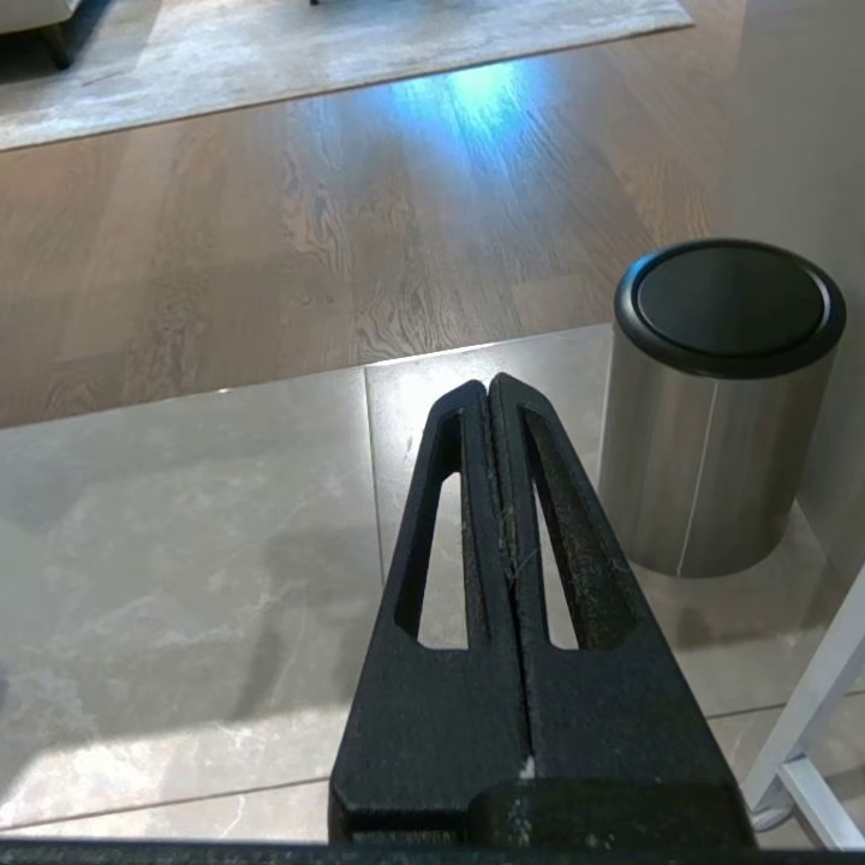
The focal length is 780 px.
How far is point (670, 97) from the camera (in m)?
1.530
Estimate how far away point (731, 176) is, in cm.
94.0
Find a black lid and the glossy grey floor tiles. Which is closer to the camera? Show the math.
Black lid: at (732, 305), depth ≈ 70.0 cm
Glossy grey floor tiles: at (135, 565), depth ≈ 94.6 cm
Comparison: 70.0 < 94.6
Closer to the camera: black lid
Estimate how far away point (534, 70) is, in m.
1.679
